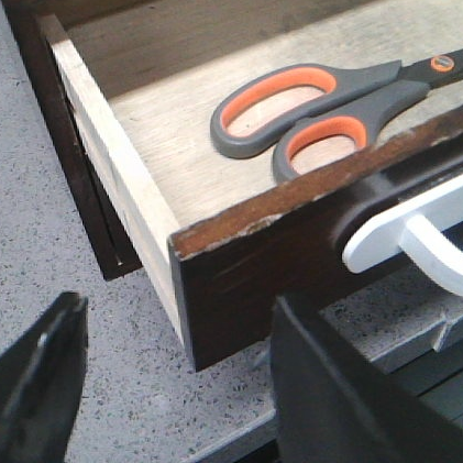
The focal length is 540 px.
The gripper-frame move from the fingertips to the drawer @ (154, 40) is 11 mm to the left, 36 mm up and 221 mm forward.
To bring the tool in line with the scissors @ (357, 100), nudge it right.
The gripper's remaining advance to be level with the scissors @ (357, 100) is 170 mm.
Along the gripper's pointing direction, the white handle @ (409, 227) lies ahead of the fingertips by 55 mm.
